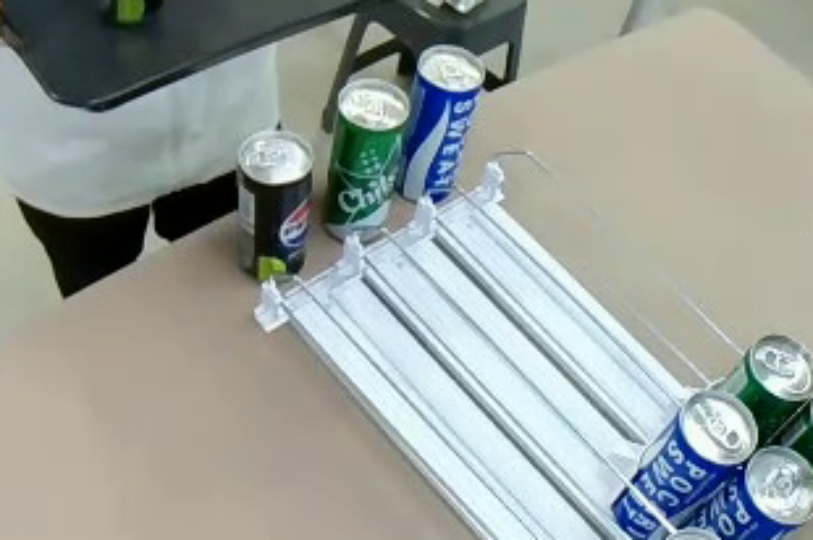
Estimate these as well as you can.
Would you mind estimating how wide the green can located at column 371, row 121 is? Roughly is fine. 2 in wide.
